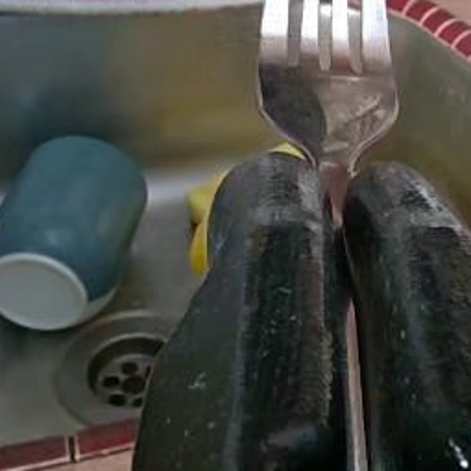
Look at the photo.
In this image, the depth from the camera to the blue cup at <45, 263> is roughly 0.379 meters.
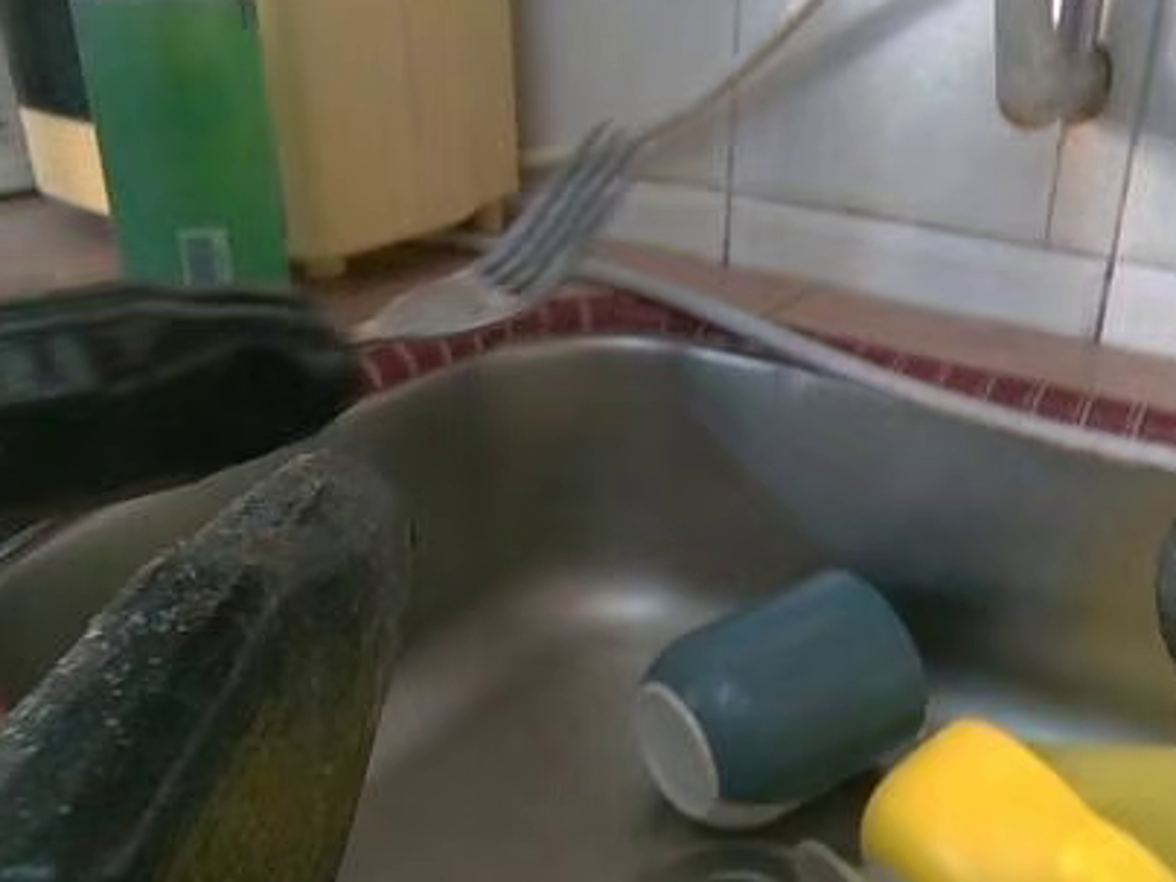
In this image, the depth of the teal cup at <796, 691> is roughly 0.431 meters.
